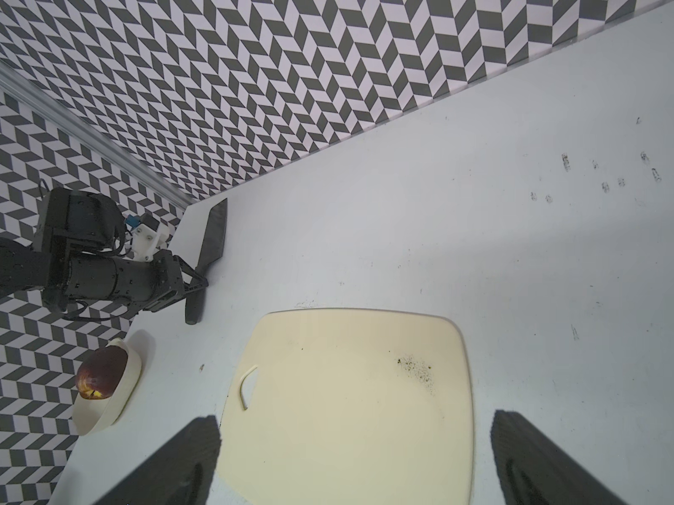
From the viewpoint of this photo, pixel (637, 328) is 202 millimetres away.
Along the camera's viewing axis, pixel (242, 261) is 473 millimetres out.
Taking depth into account, pixel (637, 328) and pixel (393, 230) are 210 millimetres apart.
Measured from the camera, pixel (352, 453) is 246 millimetres away.
Judging by eye, pixel (393, 230) is 345 millimetres from the camera.
